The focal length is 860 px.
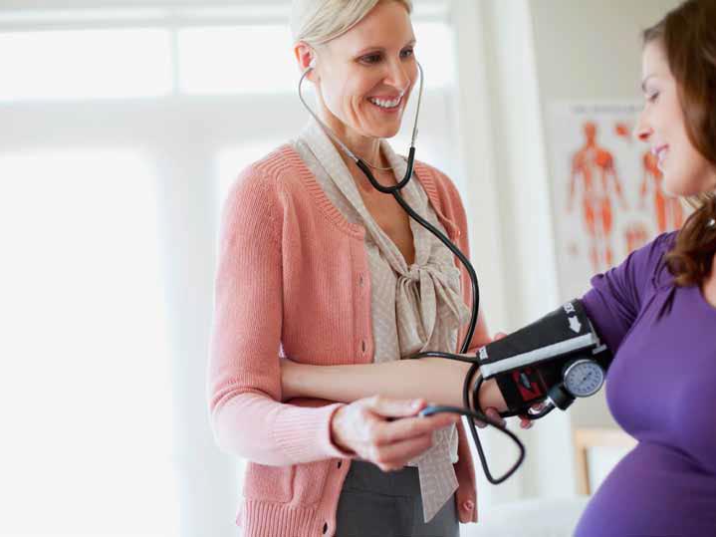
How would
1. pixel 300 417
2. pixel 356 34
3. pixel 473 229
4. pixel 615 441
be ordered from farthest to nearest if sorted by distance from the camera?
pixel 473 229
pixel 615 441
pixel 356 34
pixel 300 417

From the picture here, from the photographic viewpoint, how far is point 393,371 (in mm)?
1290

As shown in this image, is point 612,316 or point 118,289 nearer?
point 612,316

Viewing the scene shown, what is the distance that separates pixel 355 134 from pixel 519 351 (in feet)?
1.51

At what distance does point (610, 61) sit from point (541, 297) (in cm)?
94

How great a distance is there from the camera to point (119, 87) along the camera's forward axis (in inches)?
127

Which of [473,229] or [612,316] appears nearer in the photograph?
[612,316]

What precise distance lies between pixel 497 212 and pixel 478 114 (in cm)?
40

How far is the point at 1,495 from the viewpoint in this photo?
306 cm

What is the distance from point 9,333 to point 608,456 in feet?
7.12

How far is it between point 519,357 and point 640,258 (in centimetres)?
24

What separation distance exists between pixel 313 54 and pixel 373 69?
4.5 inches

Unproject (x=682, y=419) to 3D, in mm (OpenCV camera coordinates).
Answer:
(394, 184, 1054)

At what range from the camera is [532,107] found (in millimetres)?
3233

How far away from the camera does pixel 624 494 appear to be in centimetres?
112

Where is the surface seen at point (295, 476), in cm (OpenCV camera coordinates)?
(-9, 31, 126)

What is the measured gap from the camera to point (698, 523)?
3.40ft

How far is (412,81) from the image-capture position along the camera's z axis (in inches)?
57.2

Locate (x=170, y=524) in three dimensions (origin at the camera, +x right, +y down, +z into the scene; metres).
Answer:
(-0.69, 0.95, 3.17)

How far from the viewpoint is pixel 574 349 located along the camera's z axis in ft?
4.21

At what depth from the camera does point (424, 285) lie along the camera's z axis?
136 centimetres

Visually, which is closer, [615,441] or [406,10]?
[406,10]

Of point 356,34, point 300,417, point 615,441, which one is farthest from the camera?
point 615,441
